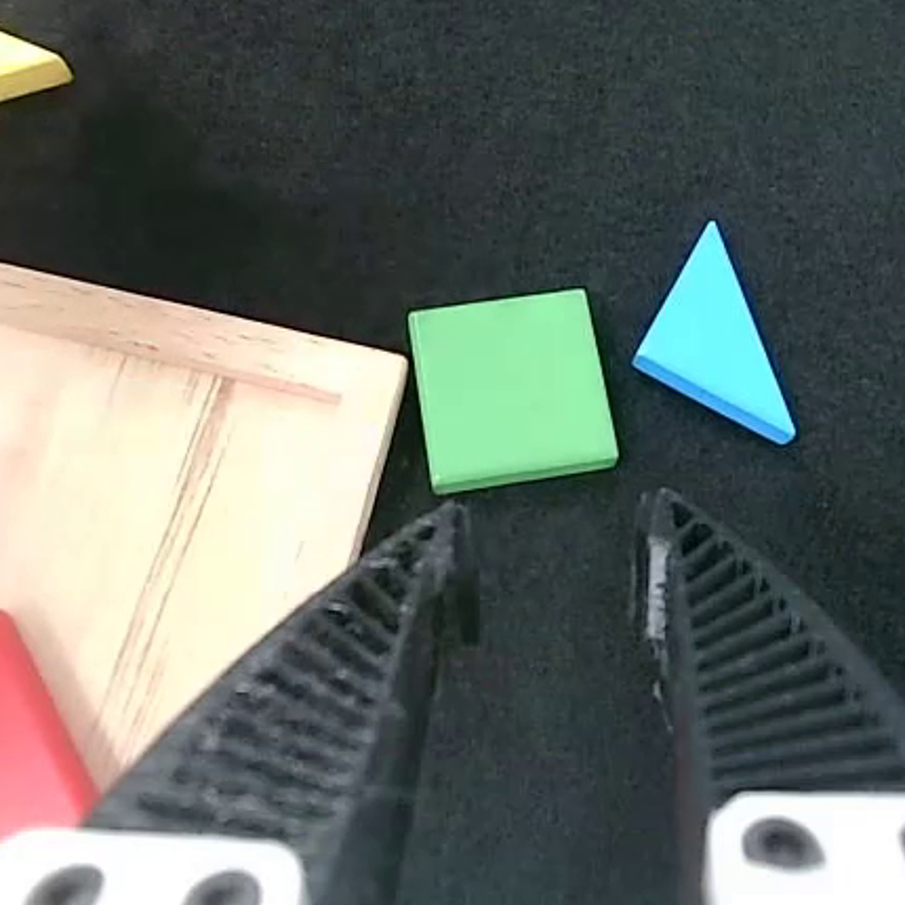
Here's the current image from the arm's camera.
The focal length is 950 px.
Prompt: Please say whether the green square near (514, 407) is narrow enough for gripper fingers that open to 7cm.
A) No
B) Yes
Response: B

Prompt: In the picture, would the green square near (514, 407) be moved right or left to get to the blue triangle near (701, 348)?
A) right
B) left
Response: A

